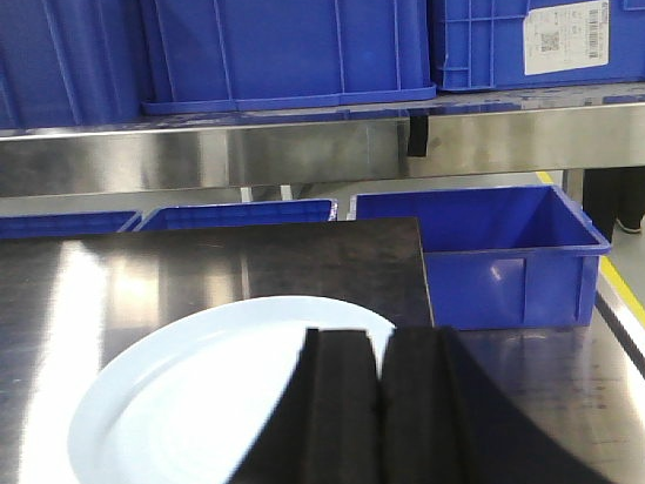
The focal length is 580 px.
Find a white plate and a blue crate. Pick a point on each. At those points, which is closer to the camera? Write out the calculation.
White plate: pixel (168, 419), depth ≈ 32.2 cm
Blue crate: pixel (512, 253), depth ≈ 106.7 cm
Compare the depths: 32.2 < 106.7
Closer to the camera: white plate
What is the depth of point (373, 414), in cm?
8.9
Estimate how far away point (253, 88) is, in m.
0.697
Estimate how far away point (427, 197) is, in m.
1.258
